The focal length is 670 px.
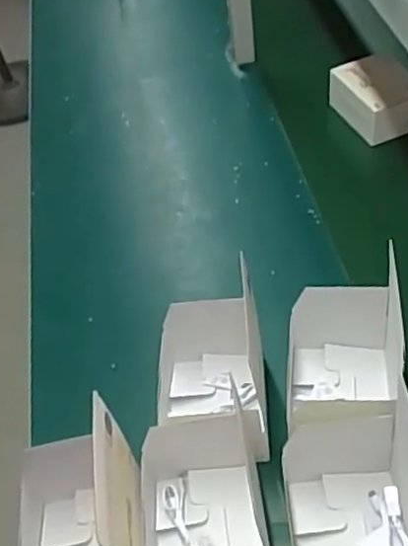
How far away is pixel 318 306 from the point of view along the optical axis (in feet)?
2.517

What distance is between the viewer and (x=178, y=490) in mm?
720

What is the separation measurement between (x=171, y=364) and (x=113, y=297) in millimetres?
227

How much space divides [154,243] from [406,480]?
526 mm

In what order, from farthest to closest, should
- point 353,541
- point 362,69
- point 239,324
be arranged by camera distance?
point 362,69 > point 239,324 > point 353,541

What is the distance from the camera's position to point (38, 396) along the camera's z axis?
953 millimetres

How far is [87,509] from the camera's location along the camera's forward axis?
28.83 inches

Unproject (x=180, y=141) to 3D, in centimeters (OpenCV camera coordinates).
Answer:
(-4.0, -22.9, 116.5)

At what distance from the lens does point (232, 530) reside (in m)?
0.687

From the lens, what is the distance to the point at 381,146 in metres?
1.130

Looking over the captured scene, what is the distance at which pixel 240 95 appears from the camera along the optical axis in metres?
1.184

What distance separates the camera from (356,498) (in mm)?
691

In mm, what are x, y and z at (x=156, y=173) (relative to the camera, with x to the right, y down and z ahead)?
(-78, -164, 1100)

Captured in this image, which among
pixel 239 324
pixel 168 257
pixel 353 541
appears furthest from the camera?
pixel 168 257

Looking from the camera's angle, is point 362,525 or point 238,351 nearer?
point 362,525

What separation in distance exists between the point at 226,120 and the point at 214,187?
0.494 feet

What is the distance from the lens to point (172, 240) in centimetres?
100.7

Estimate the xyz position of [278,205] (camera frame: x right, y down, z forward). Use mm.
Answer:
(114, -103, 1013)

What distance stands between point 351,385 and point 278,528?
0.192m

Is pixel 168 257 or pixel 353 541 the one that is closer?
pixel 353 541

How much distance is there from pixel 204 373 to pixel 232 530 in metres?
0.196

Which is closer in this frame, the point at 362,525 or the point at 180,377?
the point at 362,525

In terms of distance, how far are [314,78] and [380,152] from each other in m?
0.173
